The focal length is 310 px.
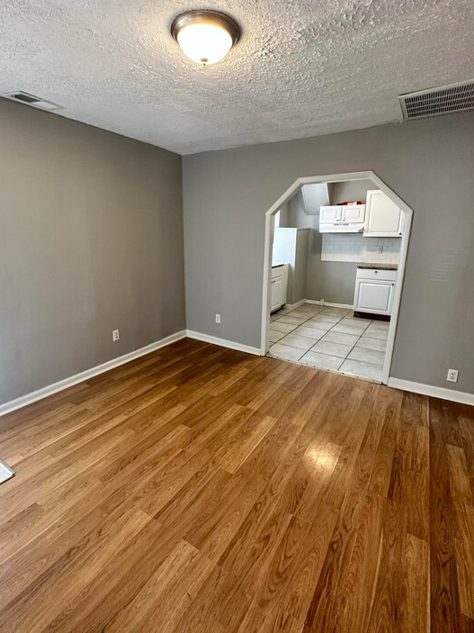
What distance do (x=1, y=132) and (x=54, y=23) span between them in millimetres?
1246

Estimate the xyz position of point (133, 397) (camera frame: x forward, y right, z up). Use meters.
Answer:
(2.82, -0.97, -0.74)

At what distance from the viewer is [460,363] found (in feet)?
9.31

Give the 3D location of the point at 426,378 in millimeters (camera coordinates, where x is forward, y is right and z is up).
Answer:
(3009, 1763, -569)

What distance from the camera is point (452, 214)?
2.63 meters

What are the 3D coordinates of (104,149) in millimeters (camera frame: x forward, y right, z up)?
(2871, -1314, 1651)

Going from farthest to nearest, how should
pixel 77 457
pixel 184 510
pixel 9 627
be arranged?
pixel 77 457, pixel 184 510, pixel 9 627

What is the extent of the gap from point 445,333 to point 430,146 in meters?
1.60

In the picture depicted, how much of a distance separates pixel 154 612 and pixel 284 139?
364cm

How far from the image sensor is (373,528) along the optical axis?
1690 millimetres

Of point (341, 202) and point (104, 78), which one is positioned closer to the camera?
point (104, 78)

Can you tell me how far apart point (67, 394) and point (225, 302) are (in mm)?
2068

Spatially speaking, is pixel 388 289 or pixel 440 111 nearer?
pixel 440 111

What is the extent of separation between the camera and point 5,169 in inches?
87.0

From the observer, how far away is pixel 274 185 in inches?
130

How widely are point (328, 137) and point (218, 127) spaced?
1.08 m

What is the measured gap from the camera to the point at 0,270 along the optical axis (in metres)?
2.30

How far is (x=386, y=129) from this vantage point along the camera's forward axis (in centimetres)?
271

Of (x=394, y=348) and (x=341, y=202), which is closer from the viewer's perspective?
(x=394, y=348)

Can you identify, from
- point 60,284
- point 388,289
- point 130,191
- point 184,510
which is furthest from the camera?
point 388,289

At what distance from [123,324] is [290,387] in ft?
6.41

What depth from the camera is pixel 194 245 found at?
402cm

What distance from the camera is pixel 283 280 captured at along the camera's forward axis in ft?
18.6
